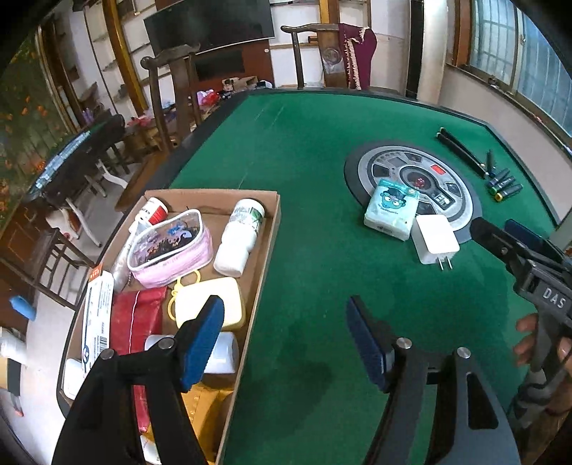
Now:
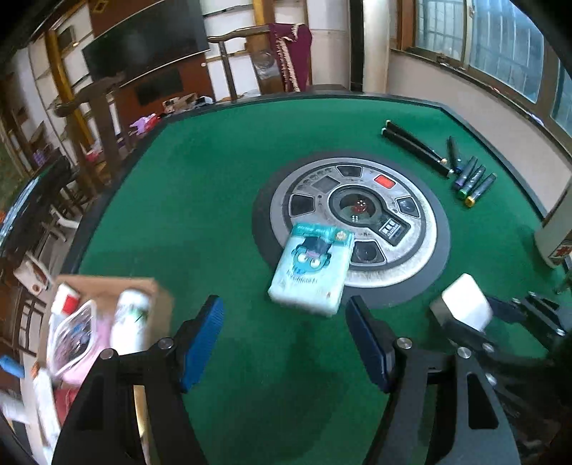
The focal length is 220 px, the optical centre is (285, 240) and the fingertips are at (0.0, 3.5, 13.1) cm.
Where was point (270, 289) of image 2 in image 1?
[366, 213]
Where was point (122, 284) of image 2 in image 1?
[240, 194]
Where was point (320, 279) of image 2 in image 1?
[400, 213]
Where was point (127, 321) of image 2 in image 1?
[247, 219]
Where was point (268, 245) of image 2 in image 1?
[358, 191]
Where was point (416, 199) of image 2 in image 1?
[459, 186]
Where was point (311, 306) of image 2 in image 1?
[393, 227]
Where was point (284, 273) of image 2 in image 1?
[376, 205]
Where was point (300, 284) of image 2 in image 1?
[387, 213]
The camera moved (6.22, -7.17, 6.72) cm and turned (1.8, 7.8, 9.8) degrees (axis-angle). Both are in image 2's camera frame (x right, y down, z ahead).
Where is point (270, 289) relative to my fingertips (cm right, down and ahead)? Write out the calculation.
In image 1: (366, 213)
Lens distortion: small
Without the rotation = (366, 213) rotated by (-1.8, -7.8, -9.8) degrees = (328, 211)
Shift in y = 211 - 289 = -78 px
Pixels from centre = 211 - 240 = -29 px
Depth = (focal length * move down - pixels from centre * move ahead) / shift = (220 * (-7.17) - (-29) * 6.72) / (-78) = (-1577.4 - (-194.88)) / (-78) = -1382.52 / (-78) = 17.7 cm
Right of the camera = (x - centre x) * depth / focal length = (270 - 285) * 17.7 / 220 = -1.2 cm
Down from the camera = (y - centre y) * depth / focal length = (289 - 240) * 17.7 / 220 = 3.9 cm
Offset = (right, down, depth) - fingertips = (-1.2, 3.9, 17.7) - (0.0, 3.5, 13.1) = (-1.2, 0.4, 4.6) cm
If I closed now, would that point be between the fingertips? no
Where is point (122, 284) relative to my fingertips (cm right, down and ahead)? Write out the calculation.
In image 1: (240, 194)
Lens distortion: too large to triangulate
Estimated depth: about 15.8 cm
Right of the camera: about -14.8 cm
Down from the camera: about 4.0 cm
Offset = (right, down, depth) - fingertips = (-14.8, 4.0, 15.8) - (0.0, 3.5, 13.1) = (-14.8, 0.5, 2.7) cm
If I closed now, would that point be between the fingertips? no
